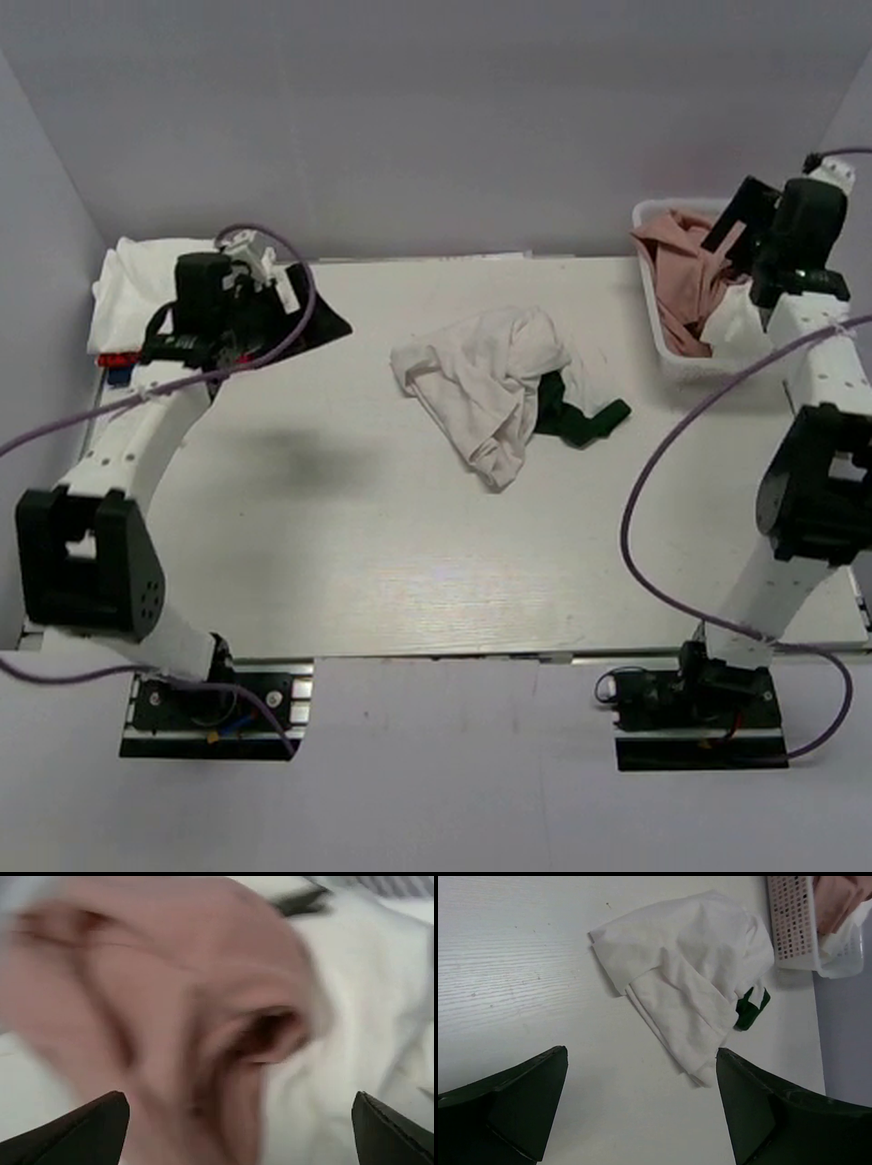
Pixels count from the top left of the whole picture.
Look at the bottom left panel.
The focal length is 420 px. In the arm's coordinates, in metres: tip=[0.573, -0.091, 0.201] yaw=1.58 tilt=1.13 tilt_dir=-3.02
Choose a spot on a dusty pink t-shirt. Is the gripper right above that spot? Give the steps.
Dusty pink t-shirt: pixel (161, 986)
Spot straight below the gripper: (272, 1117)
Offset right in the image ≈ -0.046 m
Offset up in the image ≈ 0.058 m
Image right, in the arm's axes = (cos(yaw), sin(yaw)) = (cos(1.58), sin(1.58)) = (-0.009, 1.000)
Image up, in the arm's axes = (-sin(yaw), cos(yaw)) = (-1.000, -0.009)
Move = offset right * image right + offset up * image up = -0.046 * (-0.009, 1.000) + 0.058 * (-1.000, -0.009) = (-0.058, -0.047) m
Target = tip + move = (0.573, -0.091) + (-0.058, -0.047) = (0.515, -0.138) m
Length of the move = sqrt((-0.058)^2 + (-0.047)^2) = 0.075 m
Lined up (within 0.02 m)? 0.075 >= 0.02, so no
